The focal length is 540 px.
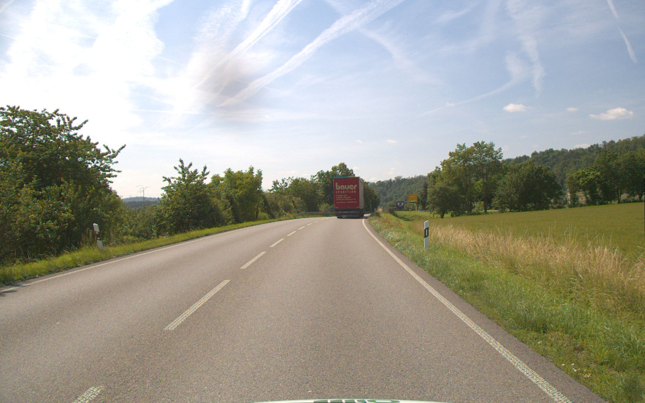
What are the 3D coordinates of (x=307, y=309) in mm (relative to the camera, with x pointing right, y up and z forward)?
(-291, -1500, 7683)

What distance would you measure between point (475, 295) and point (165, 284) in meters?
5.51

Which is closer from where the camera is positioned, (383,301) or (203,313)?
(203,313)

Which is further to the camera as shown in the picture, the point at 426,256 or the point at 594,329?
the point at 426,256

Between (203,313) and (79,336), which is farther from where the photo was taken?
(203,313)

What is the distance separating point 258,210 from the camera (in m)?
57.3

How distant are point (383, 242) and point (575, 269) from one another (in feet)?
36.3

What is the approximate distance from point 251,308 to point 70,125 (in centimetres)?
2737

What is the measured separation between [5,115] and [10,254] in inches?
573

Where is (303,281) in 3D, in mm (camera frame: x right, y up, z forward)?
(-464, -1511, 10254)

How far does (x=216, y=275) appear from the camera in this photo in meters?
11.0

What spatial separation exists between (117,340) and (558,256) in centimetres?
788

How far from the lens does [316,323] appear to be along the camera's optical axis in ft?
22.3

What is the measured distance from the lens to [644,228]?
84.0 ft

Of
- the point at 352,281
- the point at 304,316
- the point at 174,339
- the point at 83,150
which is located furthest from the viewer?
the point at 83,150

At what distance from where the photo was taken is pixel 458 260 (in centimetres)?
1219

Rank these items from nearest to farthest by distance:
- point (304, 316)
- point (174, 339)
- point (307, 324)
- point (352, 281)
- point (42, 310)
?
point (174, 339)
point (307, 324)
point (304, 316)
point (42, 310)
point (352, 281)

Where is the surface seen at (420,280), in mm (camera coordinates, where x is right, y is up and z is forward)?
(1808, -1532, 10586)

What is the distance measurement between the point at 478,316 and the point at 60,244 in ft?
80.0

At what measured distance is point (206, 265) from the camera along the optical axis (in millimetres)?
12962

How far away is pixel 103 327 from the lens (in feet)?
21.4

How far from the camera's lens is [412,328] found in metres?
6.61

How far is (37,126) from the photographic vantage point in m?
32.1
